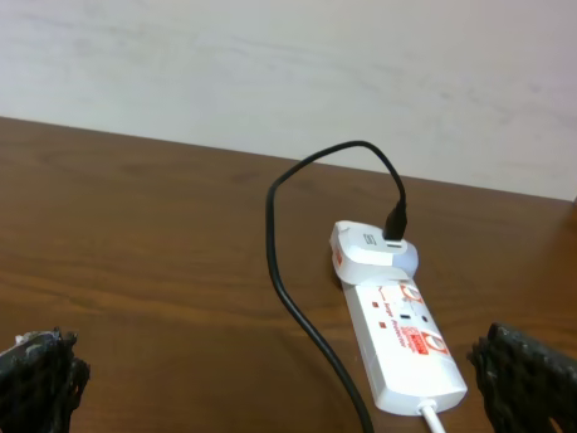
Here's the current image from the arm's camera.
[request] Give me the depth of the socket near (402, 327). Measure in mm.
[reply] About 316 mm
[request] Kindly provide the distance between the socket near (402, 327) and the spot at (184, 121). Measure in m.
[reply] About 0.425 m
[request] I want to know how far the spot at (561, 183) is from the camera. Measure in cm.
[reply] About 68.4 cm
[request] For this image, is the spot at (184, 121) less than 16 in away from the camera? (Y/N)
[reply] N
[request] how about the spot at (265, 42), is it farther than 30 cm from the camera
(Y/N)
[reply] Y
